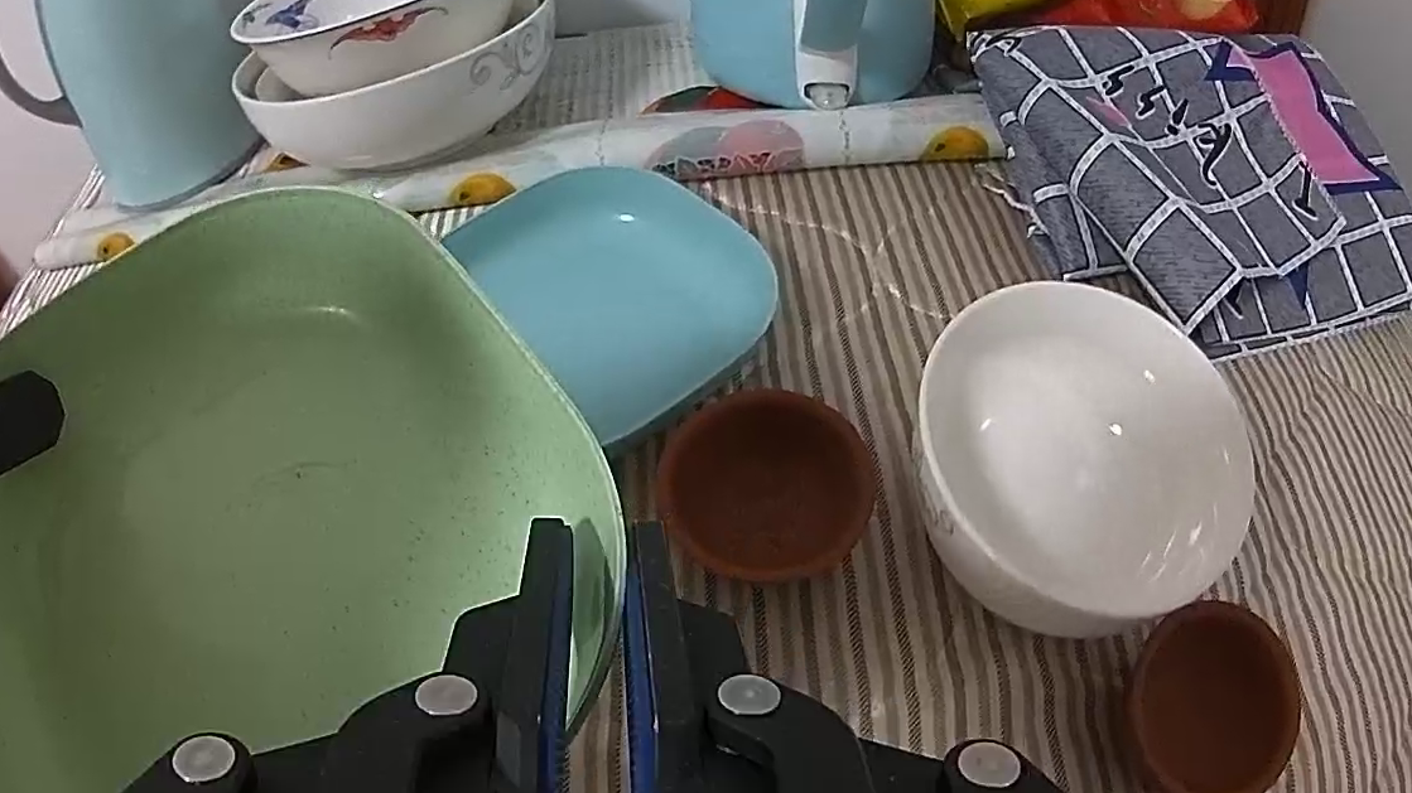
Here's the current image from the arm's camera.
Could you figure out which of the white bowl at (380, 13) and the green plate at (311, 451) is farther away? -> Farther: the white bowl
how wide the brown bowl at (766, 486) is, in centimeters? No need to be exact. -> I'd put it at 7 cm.
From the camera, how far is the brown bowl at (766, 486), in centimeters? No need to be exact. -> Estimated at 26 cm.
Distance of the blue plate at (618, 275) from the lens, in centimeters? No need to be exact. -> It's roughly 34 cm from the lens.
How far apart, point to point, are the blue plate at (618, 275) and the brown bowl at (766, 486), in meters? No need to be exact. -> That's roughly 0.12 m.
